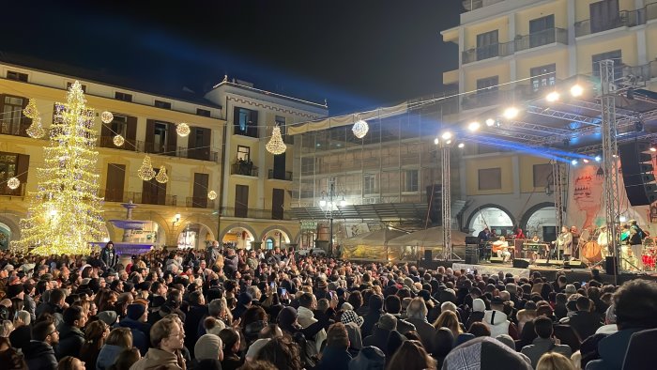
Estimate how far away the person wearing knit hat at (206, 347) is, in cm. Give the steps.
Opposite edges: (194, 348), (223, 348)
True span ~ 25.7 cm
Apparent span = 223 - 194 = 29 px
Focal length ~ 480 px
Depth = focal length * true span / apparent span = 480 * 25.7 / 29 = 425.4 cm
